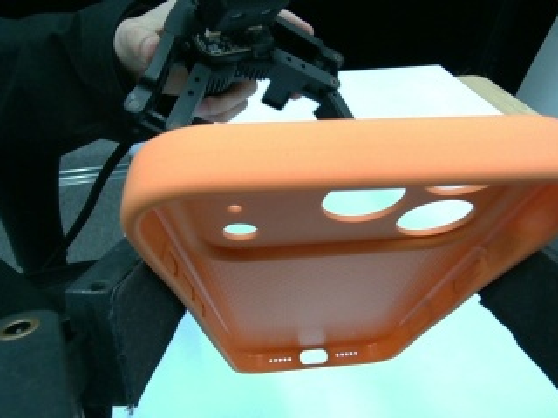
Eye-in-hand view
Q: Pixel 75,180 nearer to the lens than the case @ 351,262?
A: No
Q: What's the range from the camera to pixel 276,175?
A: The distance from the camera to pixel 276,175 comes out to 4.8 cm.
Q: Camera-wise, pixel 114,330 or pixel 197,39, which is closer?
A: Between pixel 114,330 and pixel 197,39, the one that comes first in depth is pixel 114,330.
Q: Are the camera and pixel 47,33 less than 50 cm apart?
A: Yes
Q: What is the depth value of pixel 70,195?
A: Pixel 70,195 lies at roughly 140.3 cm from the camera.
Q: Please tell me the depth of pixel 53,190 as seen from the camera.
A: In camera coordinates, pixel 53,190 has a depth of 50.5 cm.
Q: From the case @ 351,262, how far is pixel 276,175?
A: The straight-line distance between the case @ 351,262 and pixel 276,175 is 4.0 cm.
